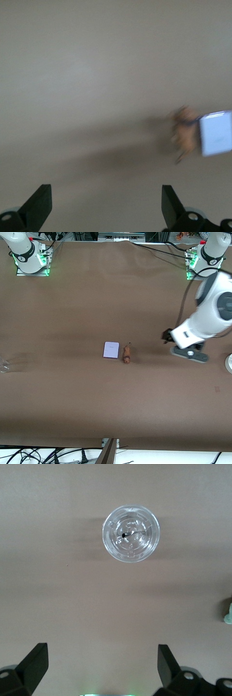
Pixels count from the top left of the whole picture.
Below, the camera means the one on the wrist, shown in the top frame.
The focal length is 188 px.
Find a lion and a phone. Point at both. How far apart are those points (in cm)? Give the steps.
Lion: at (184, 133), depth ≈ 37.7 cm
Phone: at (217, 133), depth ≈ 40.7 cm
Difference in the image plane ≈ 8.4 cm
Depth difference = 40.7 - 37.7 = 3.0 cm
Total distance = sqrt(difference in the image plane^2 + depth difference^2) = sqrt(8.4^2 + 3.0^2) = 8.9 cm
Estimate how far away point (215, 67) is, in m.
0.400
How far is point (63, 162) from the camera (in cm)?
38.0
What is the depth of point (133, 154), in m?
0.397
